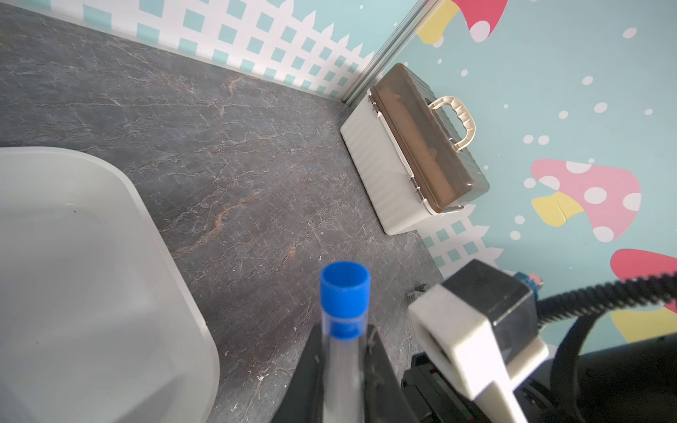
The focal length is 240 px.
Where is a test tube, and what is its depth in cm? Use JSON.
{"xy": [344, 278], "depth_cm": 6.9}
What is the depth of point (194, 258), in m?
0.276
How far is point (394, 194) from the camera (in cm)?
52.3
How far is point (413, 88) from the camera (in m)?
0.503
